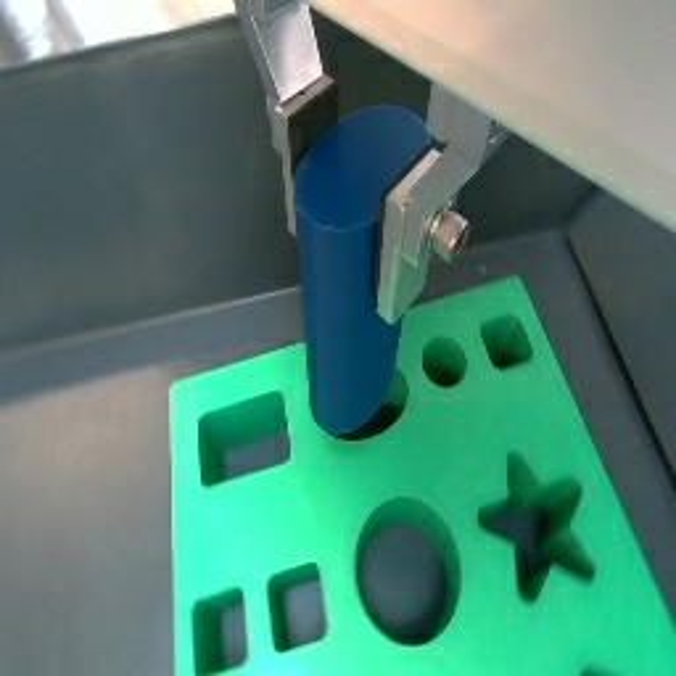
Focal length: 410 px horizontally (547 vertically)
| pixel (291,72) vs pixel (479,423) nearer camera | pixel (291,72) |
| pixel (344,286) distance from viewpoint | 134mm |
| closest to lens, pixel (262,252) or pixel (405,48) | pixel (405,48) |
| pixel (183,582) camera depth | 213mm |
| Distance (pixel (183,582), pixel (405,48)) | 211mm |
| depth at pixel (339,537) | 216mm |
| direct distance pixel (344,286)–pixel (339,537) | 122mm |
